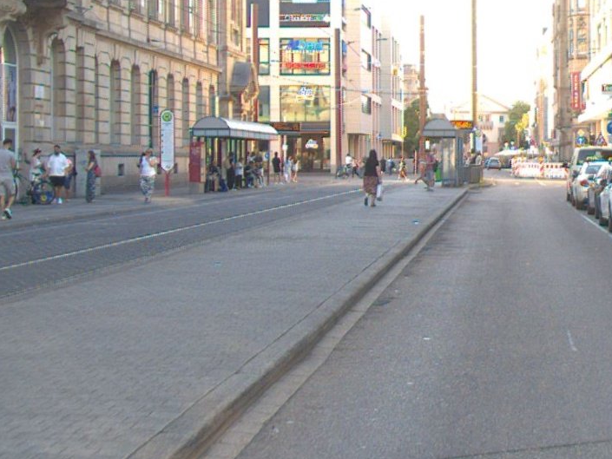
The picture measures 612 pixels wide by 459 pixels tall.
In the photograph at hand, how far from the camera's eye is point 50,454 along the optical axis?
6.83m

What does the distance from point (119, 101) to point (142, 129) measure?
355 centimetres

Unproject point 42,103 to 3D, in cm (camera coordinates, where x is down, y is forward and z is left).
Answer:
(-413, 4970, 886)

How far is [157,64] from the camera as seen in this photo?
226 feet

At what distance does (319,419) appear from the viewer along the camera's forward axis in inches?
339

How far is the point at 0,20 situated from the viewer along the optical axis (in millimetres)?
45035

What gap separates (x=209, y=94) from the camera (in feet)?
266

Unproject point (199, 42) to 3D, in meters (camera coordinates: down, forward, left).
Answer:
(-9.76, 78.04, 5.78)

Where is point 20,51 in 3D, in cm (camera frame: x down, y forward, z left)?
(-570, 4867, 944)

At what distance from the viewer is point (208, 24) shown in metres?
81.2

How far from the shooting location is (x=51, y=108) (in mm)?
50711

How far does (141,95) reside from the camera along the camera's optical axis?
66594 mm

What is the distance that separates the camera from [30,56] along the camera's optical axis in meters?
48.8
